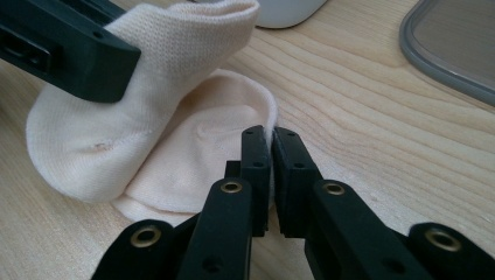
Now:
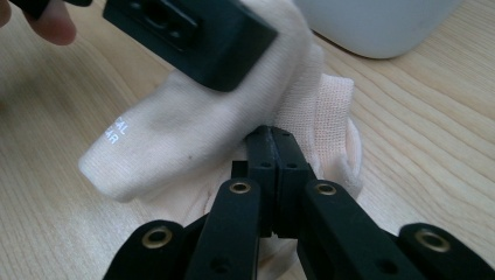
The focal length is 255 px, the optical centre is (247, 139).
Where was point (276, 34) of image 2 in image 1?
moved
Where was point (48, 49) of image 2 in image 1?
out of view
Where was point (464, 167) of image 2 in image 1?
[356, 104]
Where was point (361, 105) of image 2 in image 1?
[265, 67]
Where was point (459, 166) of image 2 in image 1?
[352, 104]
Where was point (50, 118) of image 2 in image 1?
out of view
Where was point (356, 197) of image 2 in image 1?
hidden
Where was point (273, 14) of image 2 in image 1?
moved
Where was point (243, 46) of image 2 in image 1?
moved
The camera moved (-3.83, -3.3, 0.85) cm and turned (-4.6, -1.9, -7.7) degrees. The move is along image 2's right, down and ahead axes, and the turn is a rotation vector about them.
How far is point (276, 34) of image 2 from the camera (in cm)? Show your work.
Match in image 1: it moved, so can't triangulate
Estimated depth ≈ 6.9 cm
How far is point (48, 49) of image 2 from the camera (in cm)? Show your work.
Match in image 1: out of view, so can't triangulate
Estimated depth ≈ 15.6 cm
